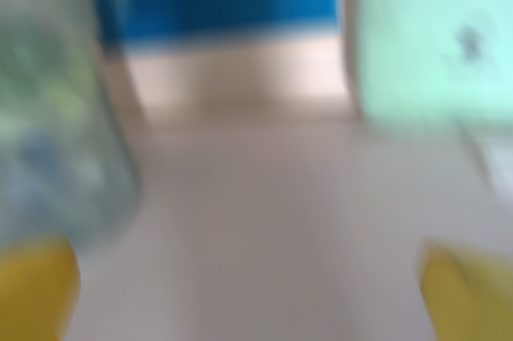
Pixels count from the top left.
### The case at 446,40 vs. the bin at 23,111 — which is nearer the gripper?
the bin

